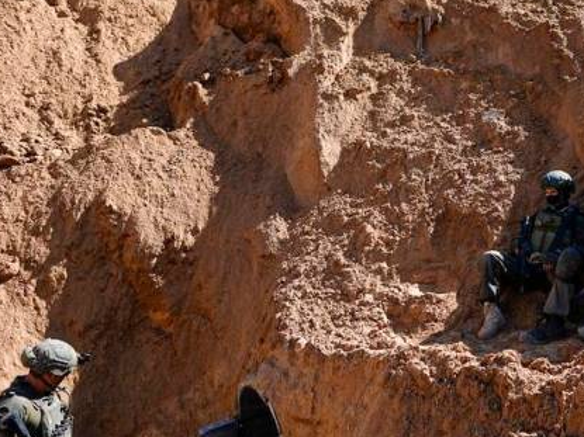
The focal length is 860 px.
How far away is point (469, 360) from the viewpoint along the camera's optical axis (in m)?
5.45

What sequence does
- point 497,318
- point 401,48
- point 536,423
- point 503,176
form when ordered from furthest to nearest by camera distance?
point 401,48, point 503,176, point 497,318, point 536,423

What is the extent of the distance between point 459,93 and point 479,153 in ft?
2.80

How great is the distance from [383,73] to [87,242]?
322 cm

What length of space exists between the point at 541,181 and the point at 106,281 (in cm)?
411

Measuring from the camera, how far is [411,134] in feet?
25.6

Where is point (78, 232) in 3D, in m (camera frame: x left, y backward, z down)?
(1.95, -8.40, 0.13)

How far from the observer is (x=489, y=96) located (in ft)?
25.7

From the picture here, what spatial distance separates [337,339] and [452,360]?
48.3 inches

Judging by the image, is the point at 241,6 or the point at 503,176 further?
the point at 241,6

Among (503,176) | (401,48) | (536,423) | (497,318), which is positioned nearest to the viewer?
(536,423)

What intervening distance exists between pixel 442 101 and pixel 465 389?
352 cm

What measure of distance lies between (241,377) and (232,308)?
663mm

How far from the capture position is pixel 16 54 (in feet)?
31.4

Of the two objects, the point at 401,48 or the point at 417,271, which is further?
the point at 401,48

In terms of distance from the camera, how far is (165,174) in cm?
857

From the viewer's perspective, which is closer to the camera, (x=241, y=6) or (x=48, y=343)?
(x=48, y=343)

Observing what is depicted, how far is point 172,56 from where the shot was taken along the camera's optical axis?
9.78 m

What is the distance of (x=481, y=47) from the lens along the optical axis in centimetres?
824

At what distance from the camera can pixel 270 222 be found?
7914 millimetres

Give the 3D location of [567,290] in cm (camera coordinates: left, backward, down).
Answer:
(-188, -567, 49)

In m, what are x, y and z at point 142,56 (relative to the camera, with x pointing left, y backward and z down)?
(1.61, -9.83, -1.79)

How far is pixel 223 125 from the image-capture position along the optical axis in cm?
884
